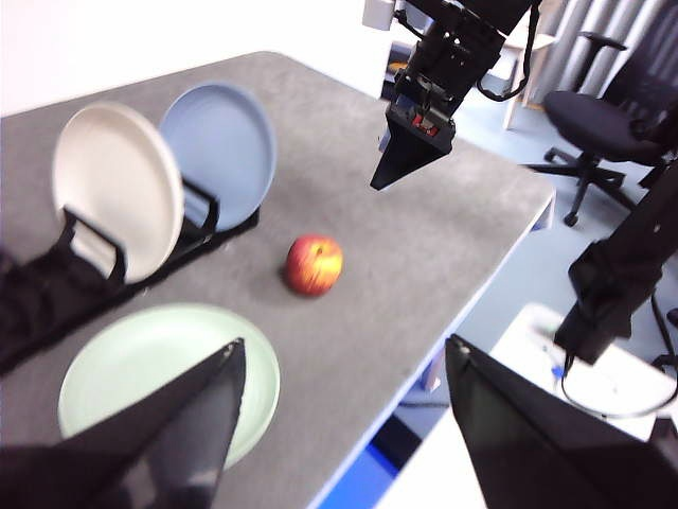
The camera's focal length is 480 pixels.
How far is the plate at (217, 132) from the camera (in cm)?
66.1
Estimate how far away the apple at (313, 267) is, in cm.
60.2
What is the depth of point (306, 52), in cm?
134.5
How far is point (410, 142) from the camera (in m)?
0.423
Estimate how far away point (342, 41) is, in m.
1.448
